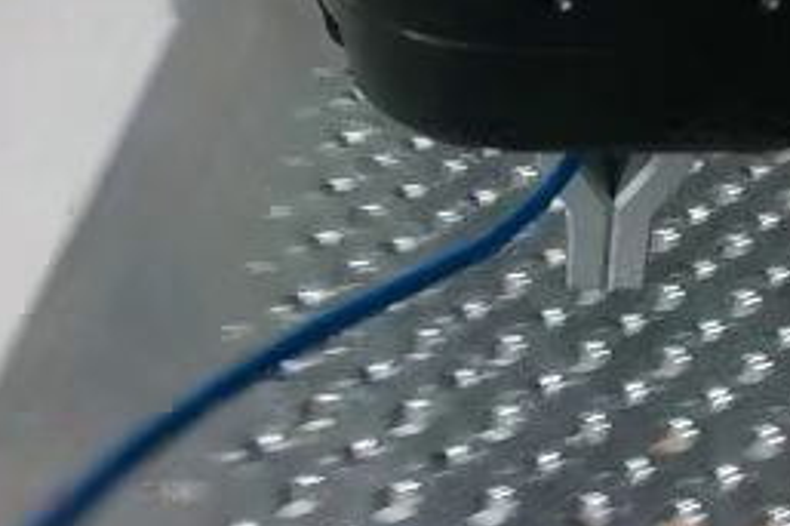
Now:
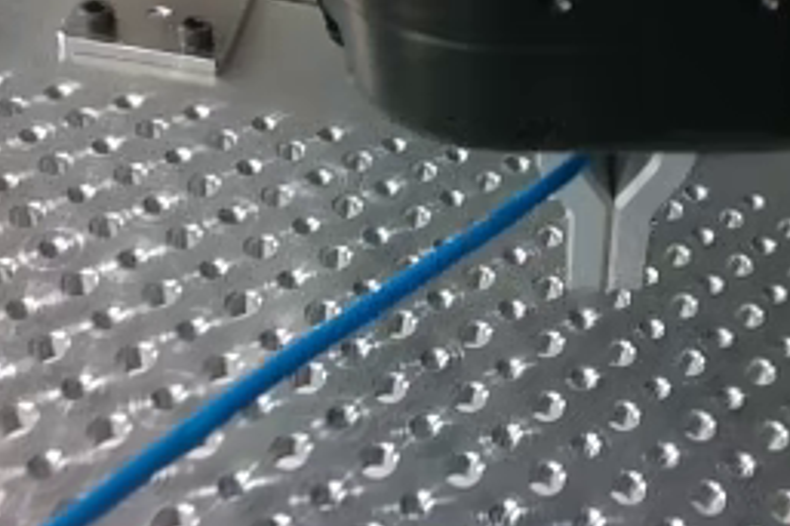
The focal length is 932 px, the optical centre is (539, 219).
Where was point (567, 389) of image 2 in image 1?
out of view
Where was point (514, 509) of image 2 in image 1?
out of view
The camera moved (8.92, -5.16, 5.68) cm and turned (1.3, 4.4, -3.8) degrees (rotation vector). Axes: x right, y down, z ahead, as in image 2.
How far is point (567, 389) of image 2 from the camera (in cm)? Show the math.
Same point in image 1: out of view, so can't triangulate
Estimated depth ~ 24.2 cm
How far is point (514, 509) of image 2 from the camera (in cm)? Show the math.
Same point in image 1: out of view, so can't triangulate
Estimated depth ~ 21.6 cm
